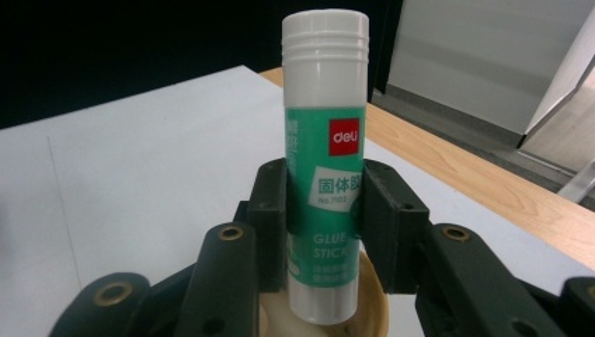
what depth is the green-and-white plastic glue stick at x=324, y=162 at
(Unit: metres) Round it.
It's 0.09 m away.
what depth is pixel x=261, y=148 at
(Unit: metres) Round it.
It's 0.34 m away.
what depth is pixel x=298, y=89 at
(Unit: metres) Round it.
It's 0.09 m away.
what depth is pixel x=333, y=152 at
(Unit: metres) Round it.
It's 0.09 m away.
what depth is pixel x=317, y=200 at
(Unit: metres) Round it.
It's 0.09 m away.
what depth is pixel x=402, y=16 at
(Unit: metres) Round it.
It's 1.51 m away.
Depth to pixel x=432, y=239, please. (Unit: metres) Round it.
Around 0.07 m.
